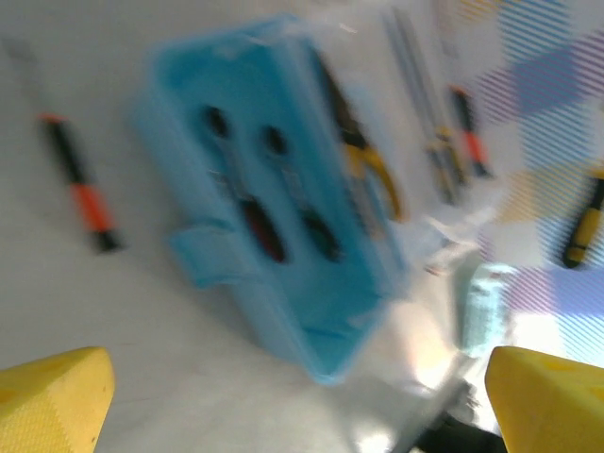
the single screwdriver seen at (80, 184) or the spot at (390, 213) farther away: the spot at (390, 213)
nearest pick (the spot at (181, 189), the spot at (463, 327)): the spot at (181, 189)
the spot at (39, 236) z distance from camera: 231 millimeters
the single screwdriver seen at (80, 184)–the spot at (537, 227) distance: 687 millimeters
the spot at (537, 227) vs the spot at (227, 269) farther: the spot at (537, 227)
distance from camera to the spot at (192, 268): 280 millimeters
real distance the spot at (463, 327) to the spot at (192, 268): 464 millimeters
